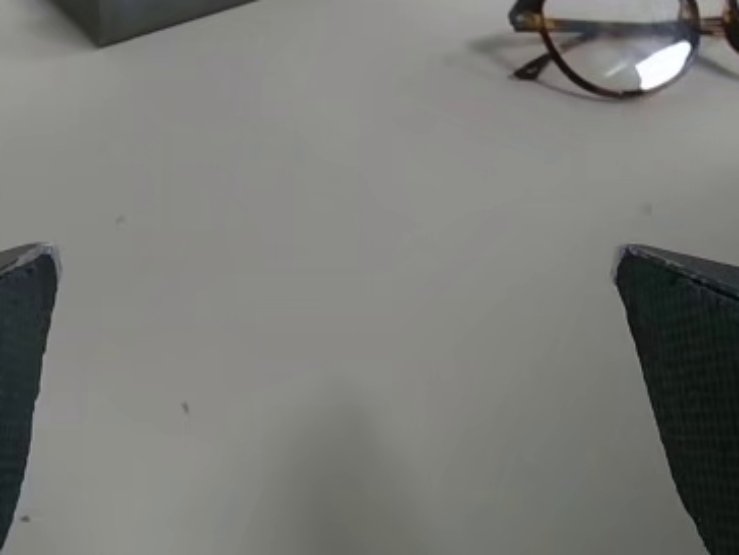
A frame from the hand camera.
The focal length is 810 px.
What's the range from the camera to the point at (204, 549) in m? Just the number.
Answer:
0.142
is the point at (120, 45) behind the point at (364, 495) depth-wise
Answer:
yep
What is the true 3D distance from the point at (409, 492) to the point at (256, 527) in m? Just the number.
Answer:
0.028
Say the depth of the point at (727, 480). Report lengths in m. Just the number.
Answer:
0.085
